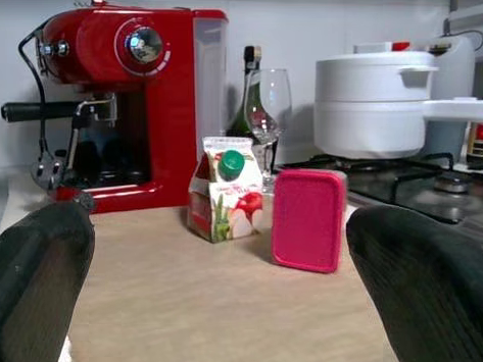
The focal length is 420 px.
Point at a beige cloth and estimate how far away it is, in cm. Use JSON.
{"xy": [197, 311], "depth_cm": 32.8}
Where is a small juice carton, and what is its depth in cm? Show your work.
Pixel: (220, 189)
Endpoints: (223, 239), (229, 137)
Size in the image = sqrt((229 - 223)^2 + (239 - 137)^2) = 102 px
Physical size ≈ 12.0 cm
Distance = focal length * physical size / size in the image = 420 * 12.0 / 102 = 49.4 cm
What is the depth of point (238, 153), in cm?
47.8
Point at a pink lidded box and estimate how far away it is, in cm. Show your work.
Pixel: (308, 219)
Endpoints: (305, 271), (311, 169)
Size in the image = sqrt((311 - 305)^2 + (271 - 169)^2) = 102 px
Physical size ≈ 9.6 cm
Distance = focal length * physical size / size in the image = 420 * 9.6 / 102 = 39.5 cm
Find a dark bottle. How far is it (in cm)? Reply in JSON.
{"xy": [248, 97], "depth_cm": 75.0}
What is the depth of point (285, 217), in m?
0.396
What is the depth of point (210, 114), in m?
0.597
